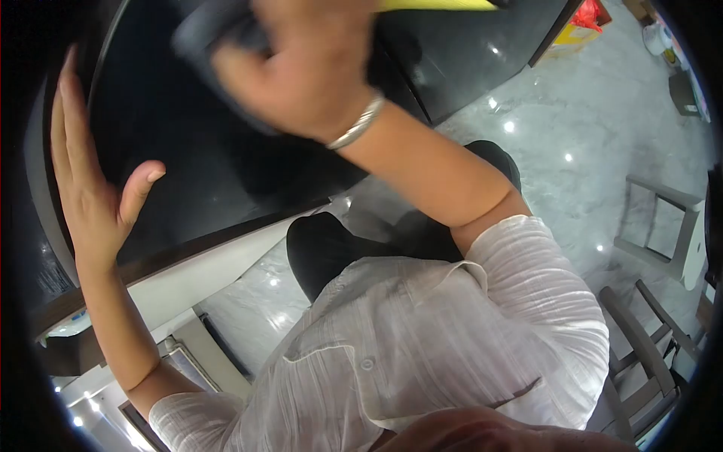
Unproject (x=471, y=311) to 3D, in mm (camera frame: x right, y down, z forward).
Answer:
(85, 75, 174)

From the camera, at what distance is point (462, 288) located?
0.199 meters

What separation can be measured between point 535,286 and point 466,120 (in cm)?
69.7

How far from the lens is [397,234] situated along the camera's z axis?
886 millimetres

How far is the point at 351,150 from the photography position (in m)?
0.172

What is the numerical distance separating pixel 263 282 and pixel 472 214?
132.6 cm

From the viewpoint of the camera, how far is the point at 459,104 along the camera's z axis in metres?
0.682

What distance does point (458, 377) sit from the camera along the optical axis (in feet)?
0.479

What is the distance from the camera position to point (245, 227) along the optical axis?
531mm

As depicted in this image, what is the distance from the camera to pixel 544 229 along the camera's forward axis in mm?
200

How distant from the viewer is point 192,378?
1378 mm

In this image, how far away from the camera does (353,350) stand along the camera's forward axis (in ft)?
0.619

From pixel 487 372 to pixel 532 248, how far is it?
122 millimetres

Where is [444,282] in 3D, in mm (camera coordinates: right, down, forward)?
(70, 56, 208)

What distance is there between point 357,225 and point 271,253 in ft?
2.057

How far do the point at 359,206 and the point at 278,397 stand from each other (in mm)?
717

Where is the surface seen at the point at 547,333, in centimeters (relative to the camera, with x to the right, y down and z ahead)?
(14.0, 8.7, 12.8)
